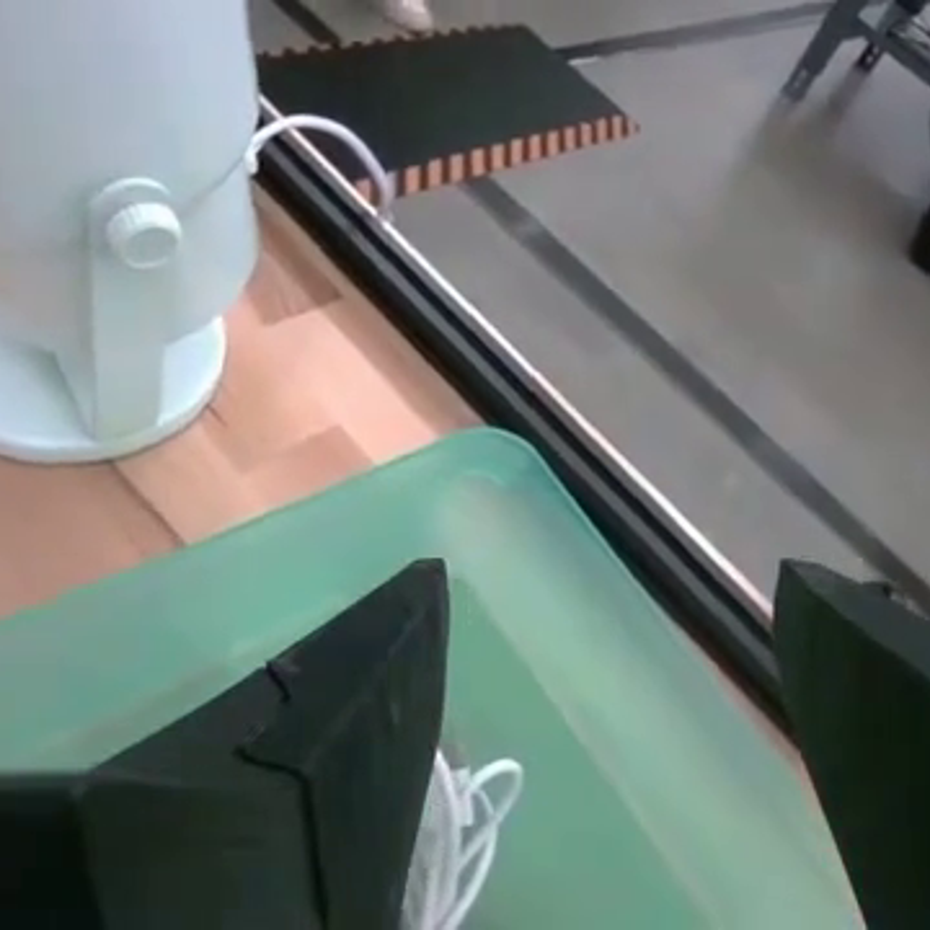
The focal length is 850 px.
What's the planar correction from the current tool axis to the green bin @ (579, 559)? 1 millimetre to the left, then 66 millimetres down.
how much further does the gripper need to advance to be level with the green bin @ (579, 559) 140 millimetres.
